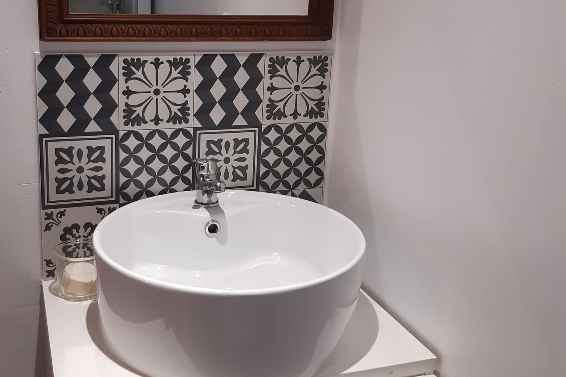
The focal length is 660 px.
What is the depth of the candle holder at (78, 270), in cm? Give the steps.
Edges: (75, 239), (75, 301)
Physical size ≈ 12.0 cm
Apparent size = 301 − 239 = 62 px
Depth = focal length × physical size / apparent size = 660 × 12.0 / 62 = 127.7 cm
